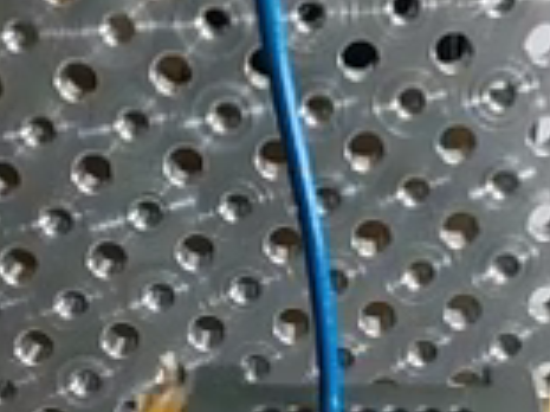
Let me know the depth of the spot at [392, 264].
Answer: Approx. 24.3 centimetres.
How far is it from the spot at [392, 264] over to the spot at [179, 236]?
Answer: Approx. 4.9 centimetres.
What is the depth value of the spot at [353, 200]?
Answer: Approx. 23.9 centimetres.
